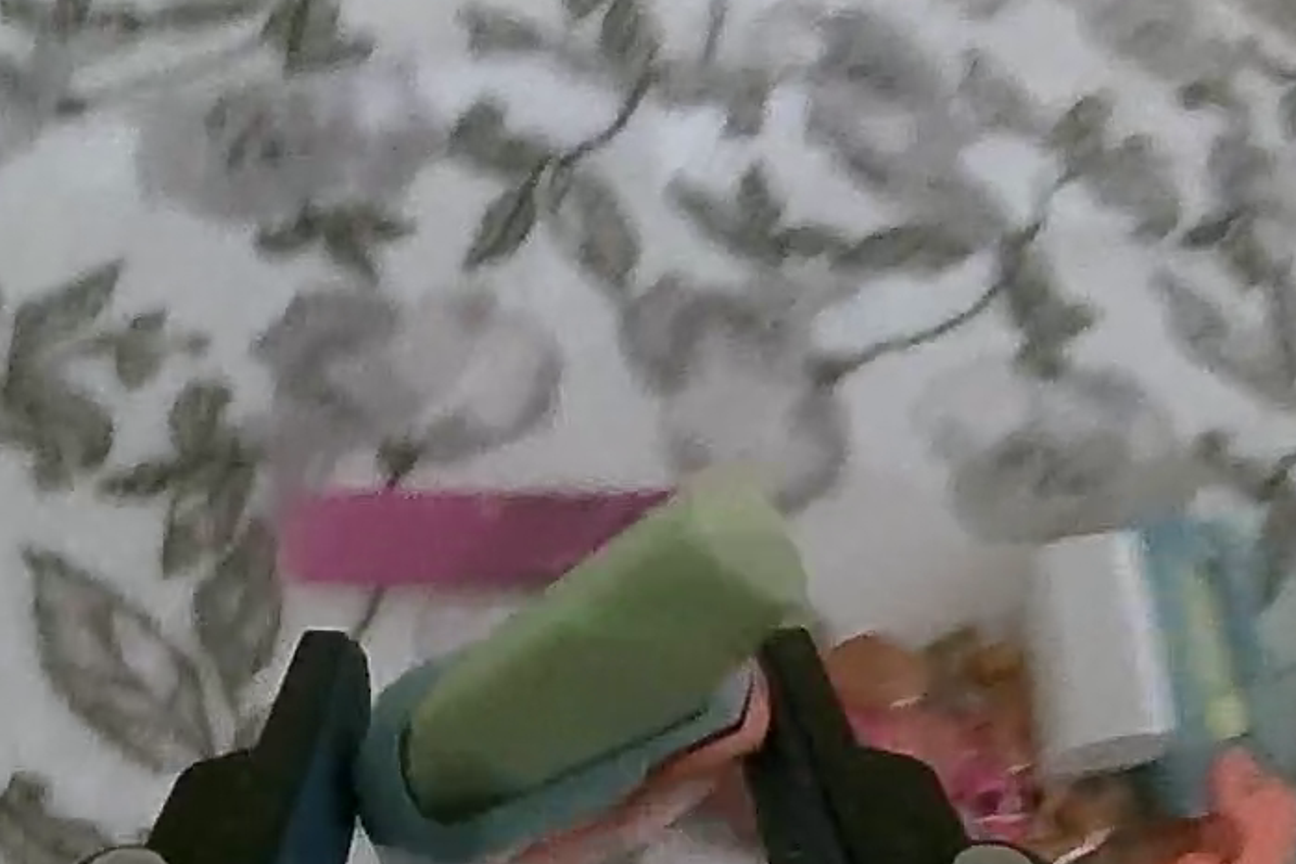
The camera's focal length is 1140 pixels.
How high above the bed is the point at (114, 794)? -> Roughly 0 millimeters
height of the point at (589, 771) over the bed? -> Roughly 125 millimeters
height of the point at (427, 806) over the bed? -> Roughly 116 millimeters
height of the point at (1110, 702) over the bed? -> Roughly 38 millimeters
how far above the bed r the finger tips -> Roughly 91 millimeters
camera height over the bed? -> Roughly 221 millimeters
